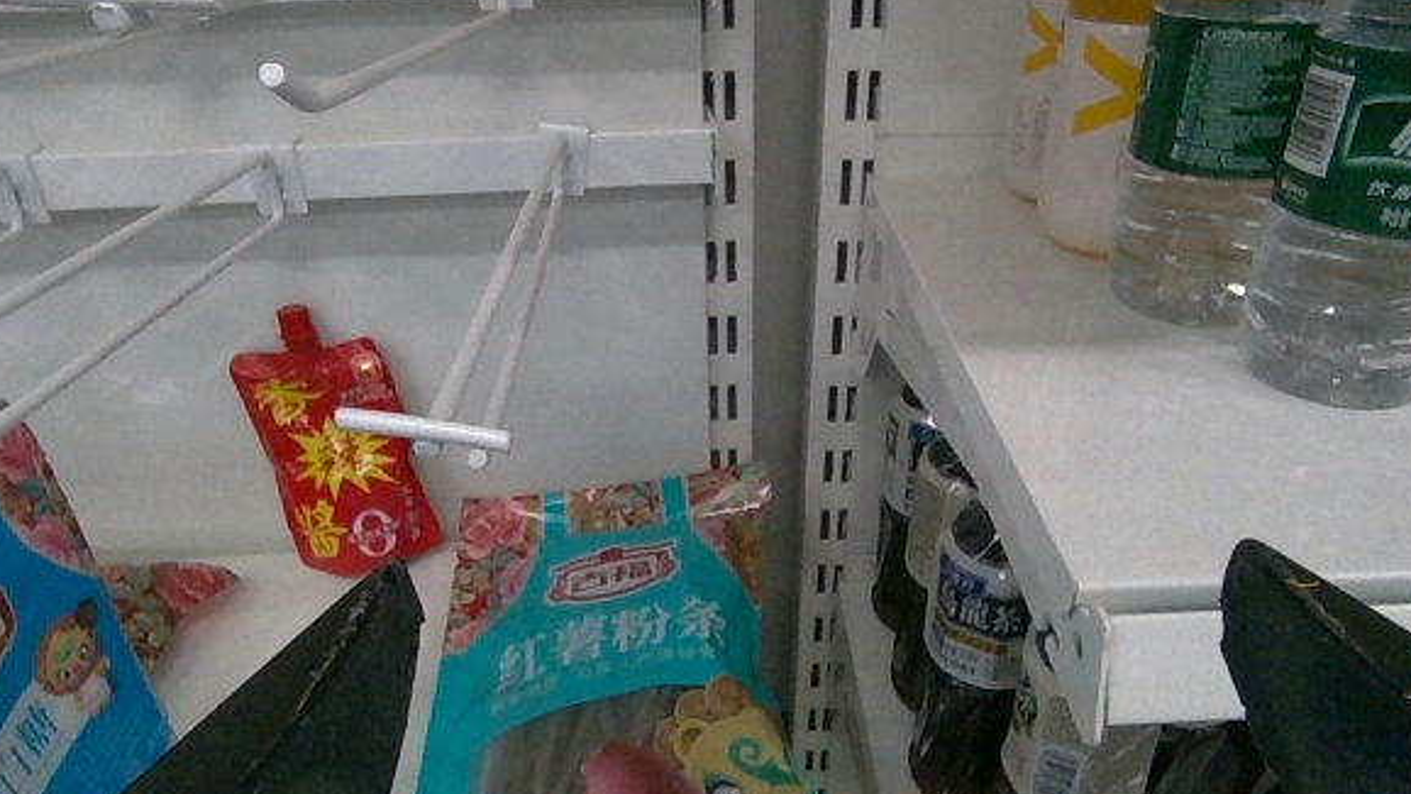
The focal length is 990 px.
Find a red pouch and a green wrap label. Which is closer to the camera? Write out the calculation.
Red pouch: at (352, 497), depth ≈ 59.5 cm
Green wrap label: at (1382, 152), depth ≈ 28.7 cm
Compare the depths: 28.7 < 59.5
Closer to the camera: green wrap label
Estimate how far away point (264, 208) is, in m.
0.498
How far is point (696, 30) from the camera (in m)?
0.507
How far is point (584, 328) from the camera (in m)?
0.588
